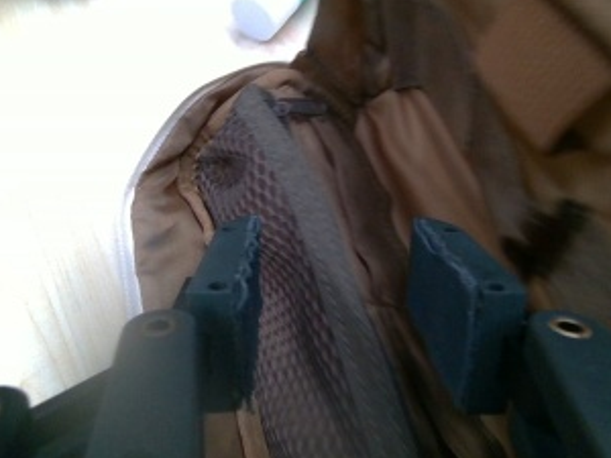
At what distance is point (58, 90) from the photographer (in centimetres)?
21.4

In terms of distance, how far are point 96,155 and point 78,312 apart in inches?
2.87

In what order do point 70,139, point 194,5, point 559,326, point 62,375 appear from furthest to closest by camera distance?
point 194,5, point 70,139, point 62,375, point 559,326

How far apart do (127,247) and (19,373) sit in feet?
0.181

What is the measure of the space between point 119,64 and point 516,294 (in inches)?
8.70

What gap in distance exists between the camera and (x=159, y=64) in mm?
224

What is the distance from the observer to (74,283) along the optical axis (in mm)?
165

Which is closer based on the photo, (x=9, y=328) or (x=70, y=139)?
(x=9, y=328)

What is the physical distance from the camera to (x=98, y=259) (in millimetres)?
169

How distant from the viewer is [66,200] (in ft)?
0.600

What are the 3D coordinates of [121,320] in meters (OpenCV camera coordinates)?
(-0.066, 0.033, 0.158)

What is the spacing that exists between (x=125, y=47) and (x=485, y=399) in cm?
23.5

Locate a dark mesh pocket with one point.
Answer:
[292,318]

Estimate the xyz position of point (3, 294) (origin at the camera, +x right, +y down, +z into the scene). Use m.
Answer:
(-0.114, 0.024, 0.163)

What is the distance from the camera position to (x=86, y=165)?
7.54 inches

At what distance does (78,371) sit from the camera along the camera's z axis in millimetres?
149

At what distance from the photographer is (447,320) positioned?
3.31 inches

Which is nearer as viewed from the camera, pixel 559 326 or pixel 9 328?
pixel 559 326
